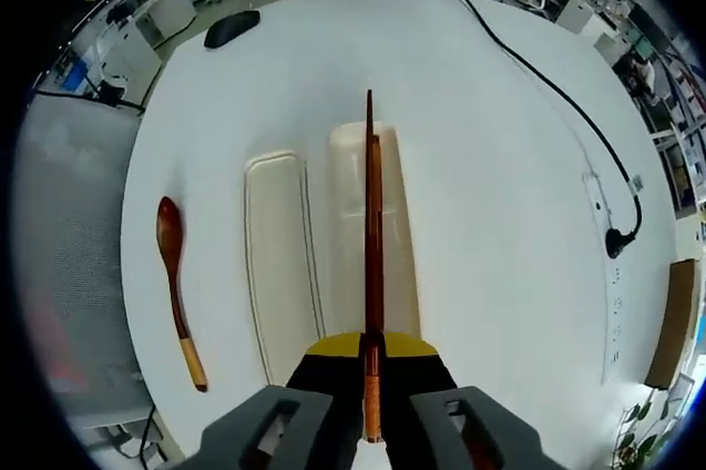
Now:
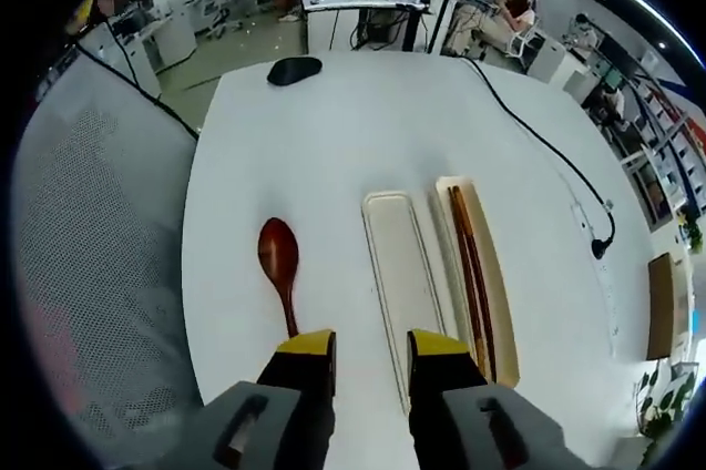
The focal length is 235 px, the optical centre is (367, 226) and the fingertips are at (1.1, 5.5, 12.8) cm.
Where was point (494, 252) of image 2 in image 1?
[408, 220]
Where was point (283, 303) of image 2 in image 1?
[170, 284]
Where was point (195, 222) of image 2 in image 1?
[129, 203]
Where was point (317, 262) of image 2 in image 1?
[198, 240]
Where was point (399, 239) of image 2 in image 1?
[278, 211]
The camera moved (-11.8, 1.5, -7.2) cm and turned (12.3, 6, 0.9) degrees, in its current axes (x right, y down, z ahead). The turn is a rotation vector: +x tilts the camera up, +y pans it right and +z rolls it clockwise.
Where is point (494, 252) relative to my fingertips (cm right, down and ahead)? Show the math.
Match in image 1: (408, 220)
Lens distortion: too large to triangulate
Depth by eye ≈ 21.2 cm
Right of the camera ≈ 12.9 cm
Down from the camera ≈ 2.6 cm
From the fingertips = (right, down, depth) - fingertips = (12.9, 2.6, 21.2) - (1.1, 5.5, 12.8) = (11.8, -2.9, 8.4) cm
If I closed now, would that point be between the fingertips? no
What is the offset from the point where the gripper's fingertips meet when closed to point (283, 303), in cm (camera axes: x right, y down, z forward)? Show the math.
Match in image 1: (170, 284)
Lens distortion: too large to triangulate
Depth by eye ≈ 19.2 cm
Right of the camera ≈ -7.5 cm
Down from the camera ≈ 6.8 cm
From the fingertips = (right, down, depth) - fingertips = (-7.5, 6.8, 19.2) - (1.1, 5.5, 12.8) = (-8.6, 1.3, 6.4) cm
If I closed now, would that point be between the fingertips? no
